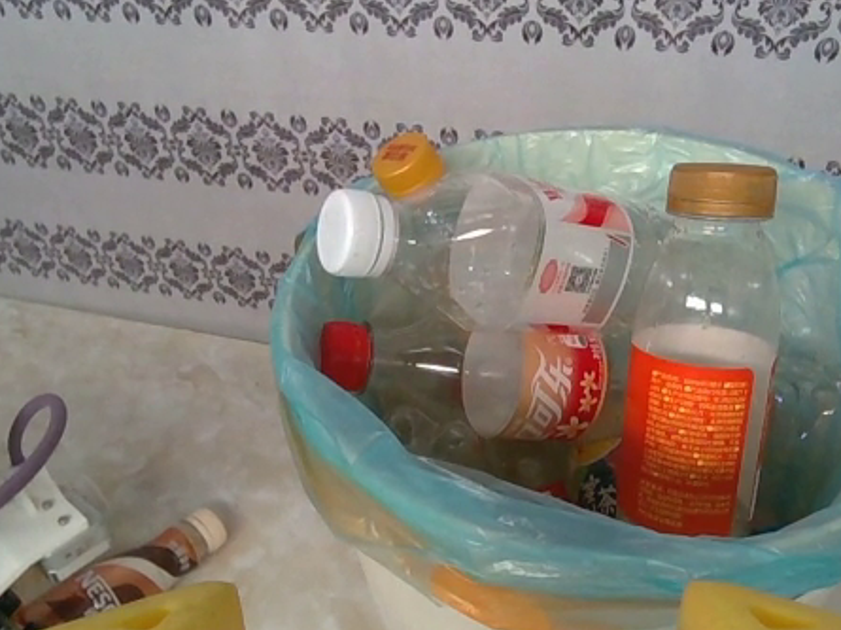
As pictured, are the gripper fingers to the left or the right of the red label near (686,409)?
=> left
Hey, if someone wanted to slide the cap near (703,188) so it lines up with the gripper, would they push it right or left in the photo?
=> left
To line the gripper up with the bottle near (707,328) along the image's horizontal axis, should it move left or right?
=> right
